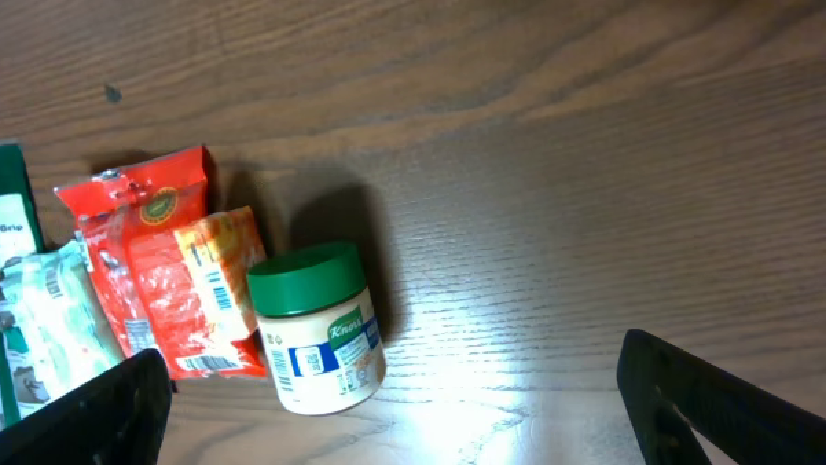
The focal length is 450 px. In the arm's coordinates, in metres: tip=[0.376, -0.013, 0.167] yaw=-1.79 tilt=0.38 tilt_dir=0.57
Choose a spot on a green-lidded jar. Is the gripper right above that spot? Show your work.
Green-lidded jar: at (308, 285)
Where the gripper would land: (465, 226)
Error right in the image ≈ -0.075 m
Error up in the image ≈ -0.024 m
Image right, in the arm's axes = (cos(yaw), sin(yaw)) = (cos(-1.79), sin(-1.79)) = (-0.217, -0.976)
Image up, in the arm's axes = (-sin(yaw), cos(yaw)) = (0.976, -0.217)
Move = error right · image right + error up · image up = -0.075 · (-0.217, -0.976) + (-0.024) · (0.976, -0.217) = (-0.007, 0.078) m
Goal = tip + move = (0.376, -0.013) + (-0.007, 0.078) = (0.369, 0.065) m
Distance to move = √((-0.007)² + 0.078²) = 0.078 m
Lined up (within 0.02 m)? 0.078 ≥ 0.02, so no
